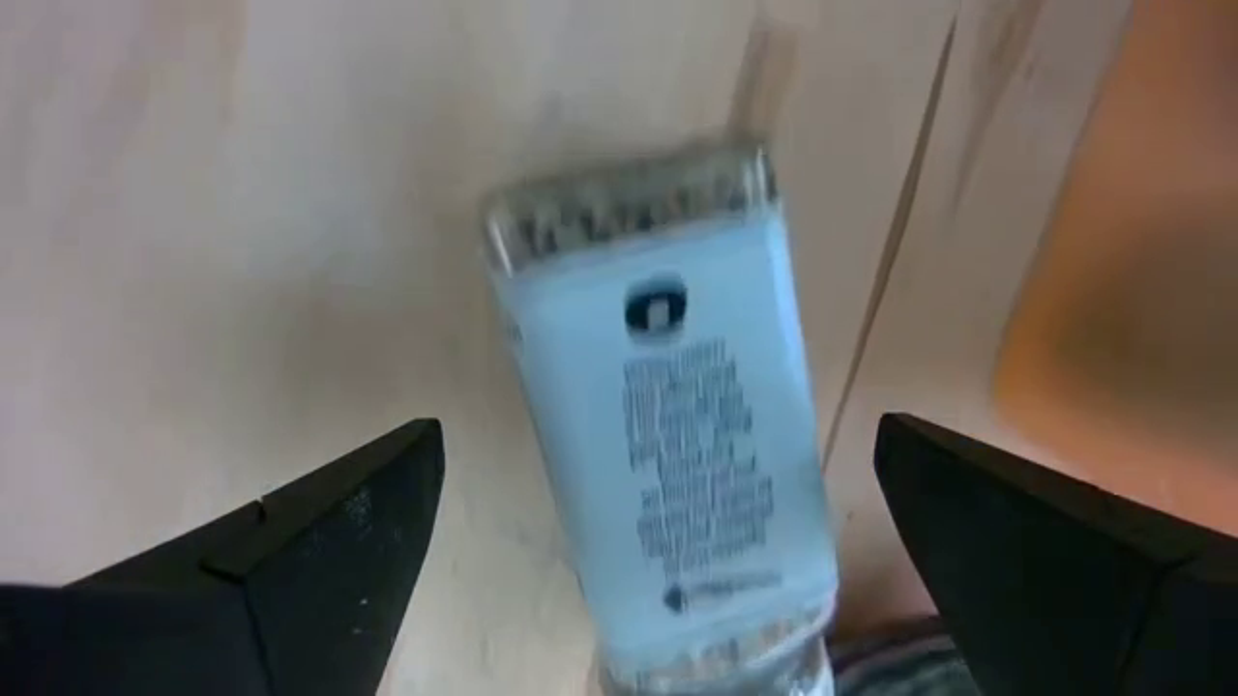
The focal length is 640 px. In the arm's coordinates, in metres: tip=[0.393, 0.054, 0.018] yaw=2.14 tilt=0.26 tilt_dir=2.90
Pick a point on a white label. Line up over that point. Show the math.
White label: pixel (668, 418)
Spot straight below the gripper: (678, 450)
Gap right in the picture ≈ -0.006 m
Gap up in the picture ≈ 0.011 m
Picture right, in the arm's axes = (cos(yaw), sin(yaw)) = (cos(2.14), sin(2.14)) = (-0.539, 0.842)
Picture up, in the arm's axes = (-sin(yaw), cos(yaw)) = (-0.842, -0.539)
Move = gap right × picture right + gap up × picture up = -0.006 × (-0.539, 0.842) + 0.011 × (-0.842, -0.539) = (-0.006, -0.011) m
Goal = tip + move = (0.393, 0.054) + (-0.006, -0.011) = (0.387, 0.043) m
Length of the move = √((-0.006)² + (-0.011)²) = 0.013 m
Already lined up (within 0.02 m)? 0.013 < 0.02, so yes
